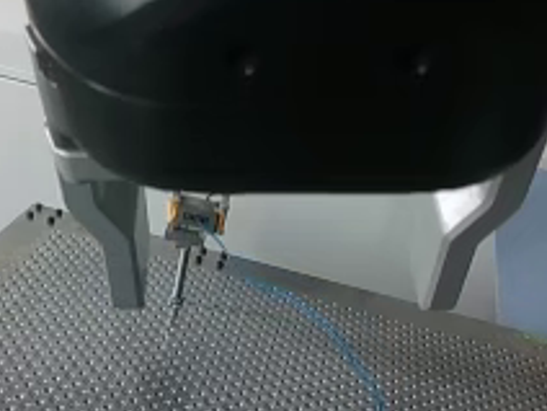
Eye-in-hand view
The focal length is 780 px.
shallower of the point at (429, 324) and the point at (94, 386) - The point at (94, 386).
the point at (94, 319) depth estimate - 34 in.
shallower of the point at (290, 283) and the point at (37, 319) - The point at (37, 319).
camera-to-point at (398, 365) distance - 36 in.
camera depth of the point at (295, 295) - 40 in.
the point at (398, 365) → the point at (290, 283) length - 8 in.
